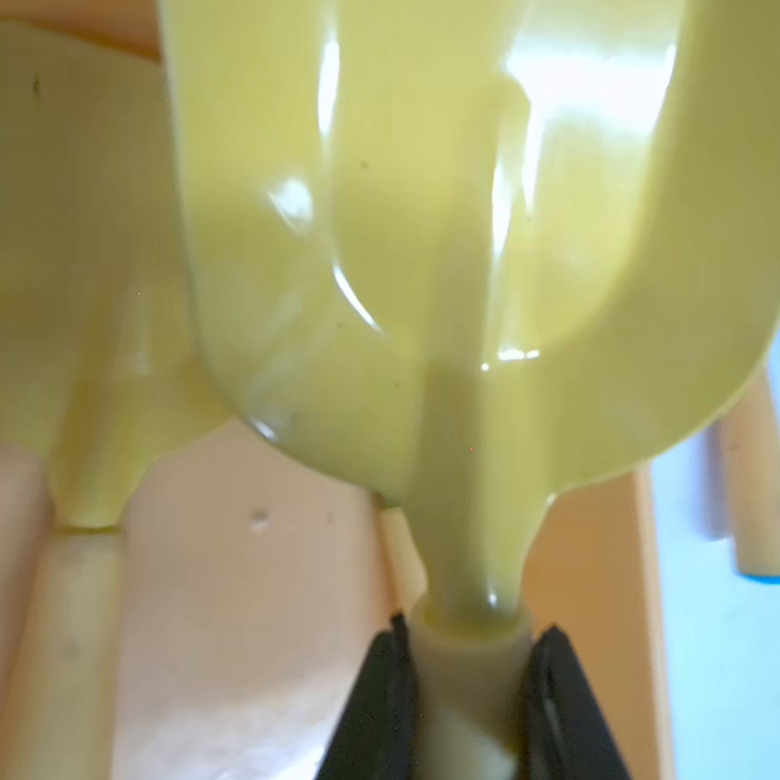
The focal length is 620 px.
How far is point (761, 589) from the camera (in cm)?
27.2
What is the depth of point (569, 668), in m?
0.084
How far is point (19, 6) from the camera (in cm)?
12.0
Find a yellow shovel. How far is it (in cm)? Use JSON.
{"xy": [59, 344], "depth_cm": 14.1}
